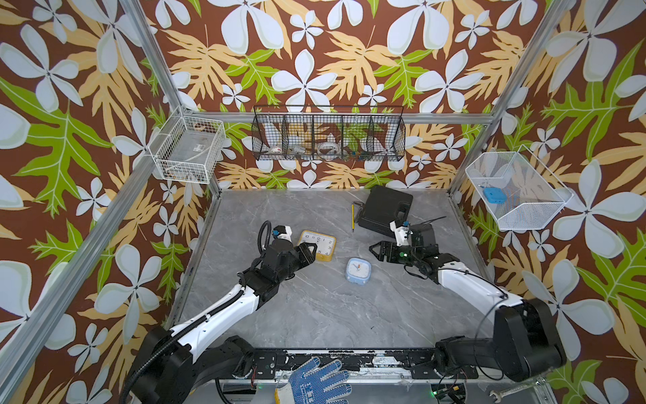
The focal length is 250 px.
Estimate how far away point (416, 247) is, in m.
0.70
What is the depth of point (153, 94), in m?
0.81
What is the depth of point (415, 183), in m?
1.24
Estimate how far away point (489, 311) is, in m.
0.43
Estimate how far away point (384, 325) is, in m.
0.84
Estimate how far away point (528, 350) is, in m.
0.42
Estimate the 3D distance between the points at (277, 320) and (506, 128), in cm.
108.1
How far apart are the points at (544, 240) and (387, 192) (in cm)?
58.5
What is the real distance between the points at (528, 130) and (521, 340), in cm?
70.5
